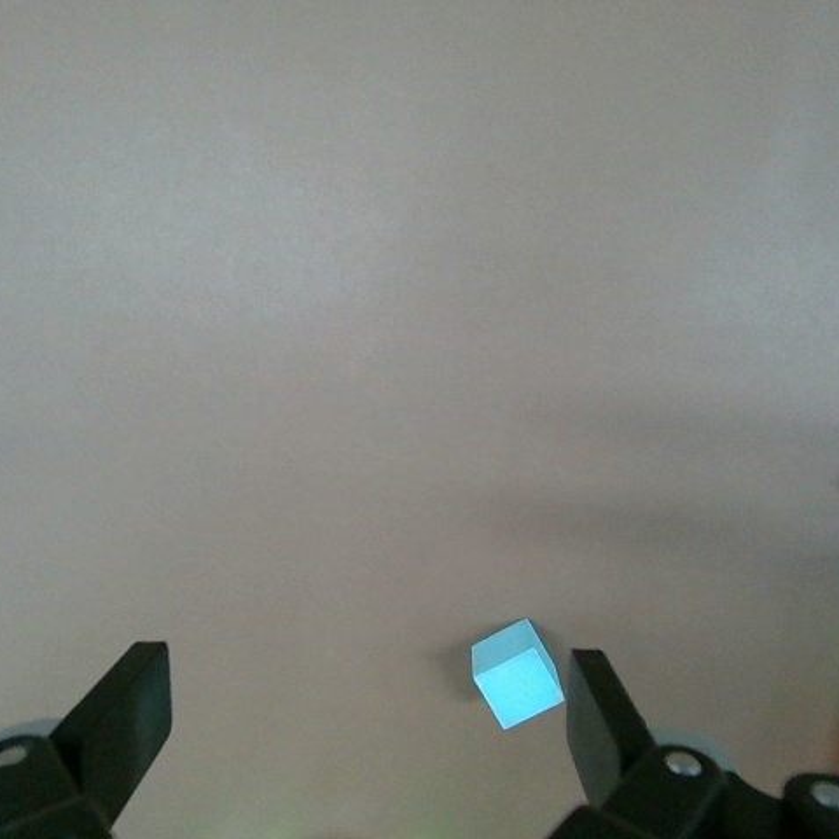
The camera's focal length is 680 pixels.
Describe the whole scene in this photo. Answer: A small light blue cube sits on a plain, greyish-beige surface near the bottom of the view. Two black gripper fingers reach in from the bottom left and bottom right corners, with the cube close to the right one. The rest of the surface is mostly empty, with soft reflections and faint shadows.
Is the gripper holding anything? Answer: No, its fingers are wide apart and it isn't gripping anything.
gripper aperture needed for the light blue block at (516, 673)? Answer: 68 mm
